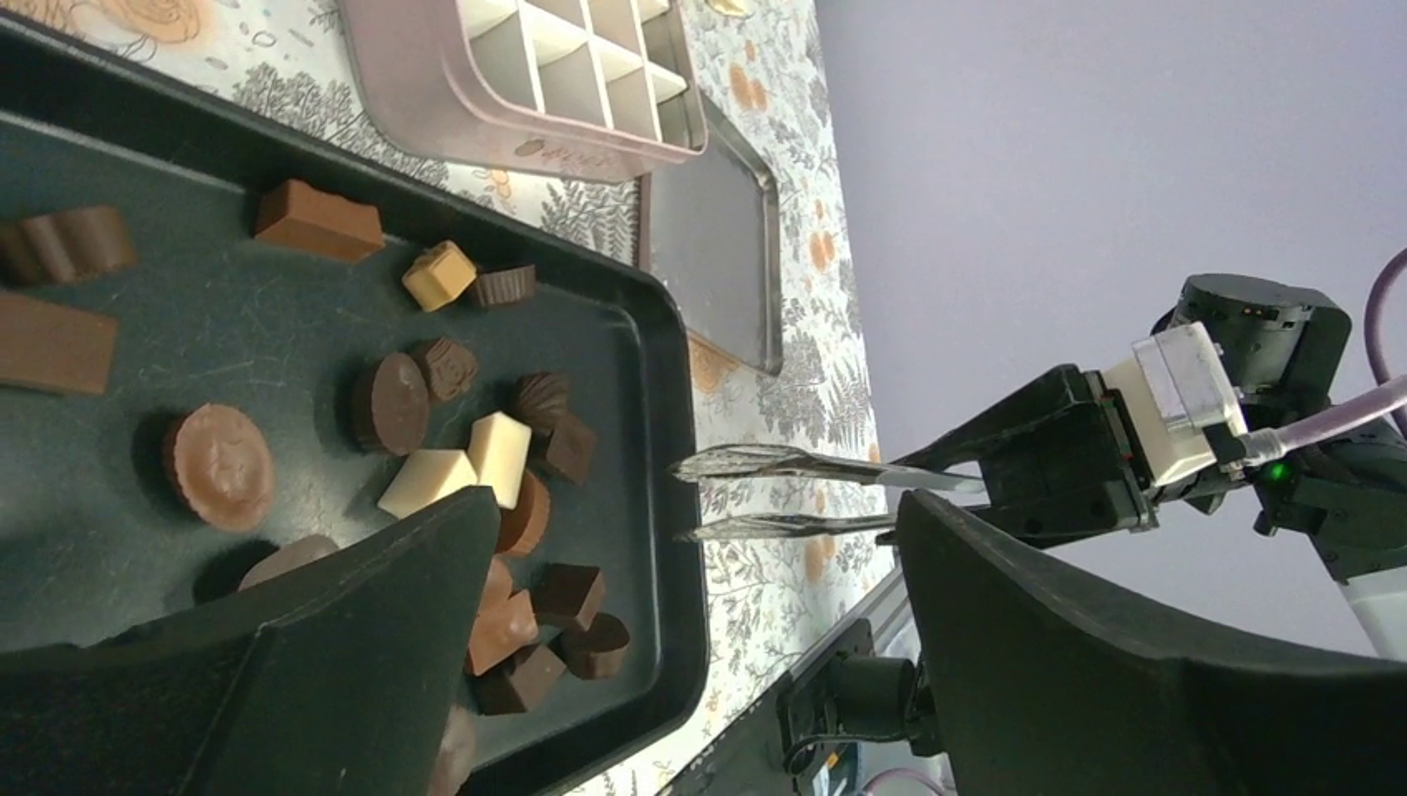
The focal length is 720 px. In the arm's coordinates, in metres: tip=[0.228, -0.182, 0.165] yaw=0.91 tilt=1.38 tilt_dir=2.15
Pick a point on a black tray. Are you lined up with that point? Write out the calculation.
Black tray: pixel (256, 322)
Going straight down, the gripper lands at: (279, 540)
Error right in the image: about -0.021 m
Error up in the image: about 0.068 m
Image right, in the arm's axes = (cos(yaw), sin(yaw)) = (cos(0.91), sin(0.91)) = (0.614, 0.790)
Image up, in the arm's axes = (-sin(yaw), cos(yaw)) = (-0.790, 0.614)
Move = error right * image right + error up * image up = -0.021 * (0.614, 0.790) + 0.068 * (-0.790, 0.614) = (-0.067, 0.025) m
Goal = tip + move = (0.228, -0.182) + (-0.067, 0.025) = (0.161, -0.157) m
Distance to move = sqrt((-0.067)^2 + 0.025^2) = 0.072 m
Lined up (within 0.02 m)? 0.072 >= 0.02, so no
